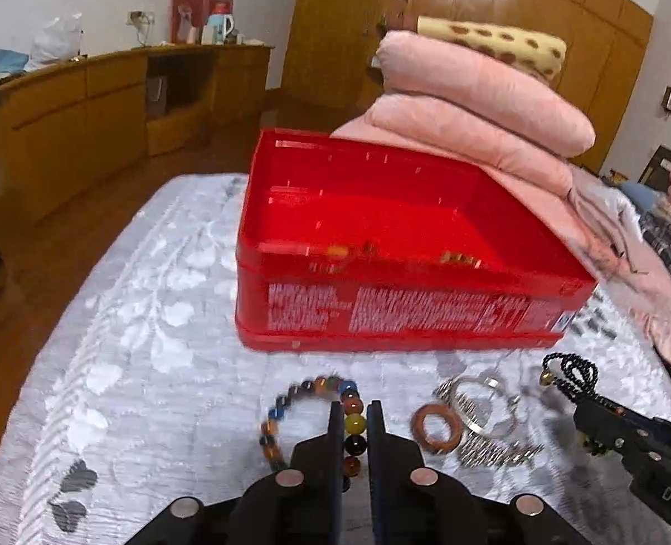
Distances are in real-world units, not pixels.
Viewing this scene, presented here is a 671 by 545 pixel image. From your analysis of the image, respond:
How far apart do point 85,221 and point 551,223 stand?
5.091 feet

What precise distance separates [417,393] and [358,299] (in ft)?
0.215

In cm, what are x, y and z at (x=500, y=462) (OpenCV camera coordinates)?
(9.0, 10.1, 15.0)

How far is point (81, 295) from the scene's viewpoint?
197 mm

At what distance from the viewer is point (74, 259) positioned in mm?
928

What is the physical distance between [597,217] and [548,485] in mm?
908

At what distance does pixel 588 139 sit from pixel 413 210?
77.5cm

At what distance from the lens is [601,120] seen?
2.364m

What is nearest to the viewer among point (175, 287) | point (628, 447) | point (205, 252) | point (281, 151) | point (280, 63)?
point (628, 447)

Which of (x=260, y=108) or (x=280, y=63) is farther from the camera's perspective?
(x=280, y=63)

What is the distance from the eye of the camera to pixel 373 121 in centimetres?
90.4

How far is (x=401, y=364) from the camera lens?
19.8 centimetres

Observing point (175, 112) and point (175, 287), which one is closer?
point (175, 287)

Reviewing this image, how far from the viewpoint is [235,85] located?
2.092m

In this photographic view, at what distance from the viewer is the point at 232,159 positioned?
1.720 metres

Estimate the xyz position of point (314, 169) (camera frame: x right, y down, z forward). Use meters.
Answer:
(-0.023, -0.110, 0.356)

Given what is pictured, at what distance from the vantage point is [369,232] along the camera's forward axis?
321 mm
